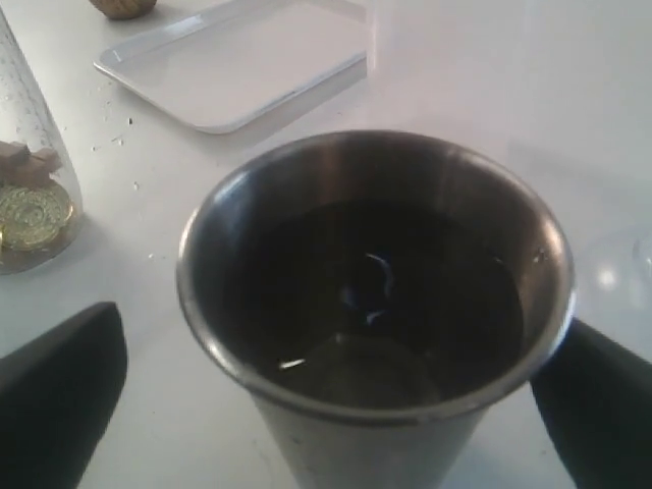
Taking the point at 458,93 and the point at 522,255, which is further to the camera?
the point at 458,93

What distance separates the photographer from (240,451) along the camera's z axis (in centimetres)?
20.8

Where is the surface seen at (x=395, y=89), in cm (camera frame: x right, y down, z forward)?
(5.9, -11.3, 42.1)

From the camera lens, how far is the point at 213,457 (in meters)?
0.207

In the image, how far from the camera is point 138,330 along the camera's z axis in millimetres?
255

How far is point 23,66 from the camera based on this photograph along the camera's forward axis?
0.267 metres

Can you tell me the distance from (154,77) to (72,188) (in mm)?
183

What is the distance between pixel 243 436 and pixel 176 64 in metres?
0.362

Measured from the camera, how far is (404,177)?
0.151 metres

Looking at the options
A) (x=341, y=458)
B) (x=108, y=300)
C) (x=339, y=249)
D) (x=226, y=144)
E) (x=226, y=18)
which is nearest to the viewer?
(x=341, y=458)

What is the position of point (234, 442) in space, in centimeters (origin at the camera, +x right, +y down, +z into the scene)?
(-3.8, 9.1, 21.1)

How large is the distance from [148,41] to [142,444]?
1.291 ft

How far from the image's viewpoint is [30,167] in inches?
10.80

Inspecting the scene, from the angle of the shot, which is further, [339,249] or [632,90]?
[632,90]

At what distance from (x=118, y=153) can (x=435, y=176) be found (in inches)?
11.52

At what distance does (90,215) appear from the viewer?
32.2 centimetres

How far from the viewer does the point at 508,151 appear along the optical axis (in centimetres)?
35.1

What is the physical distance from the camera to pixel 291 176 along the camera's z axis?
147mm

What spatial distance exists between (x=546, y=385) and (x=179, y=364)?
182mm

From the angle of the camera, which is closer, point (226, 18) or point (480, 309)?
point (480, 309)

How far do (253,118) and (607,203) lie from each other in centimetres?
25.2

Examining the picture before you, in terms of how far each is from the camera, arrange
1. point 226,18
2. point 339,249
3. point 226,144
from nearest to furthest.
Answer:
point 339,249, point 226,144, point 226,18

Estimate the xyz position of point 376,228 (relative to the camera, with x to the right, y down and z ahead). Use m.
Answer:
(0.017, 0.002, 0.163)
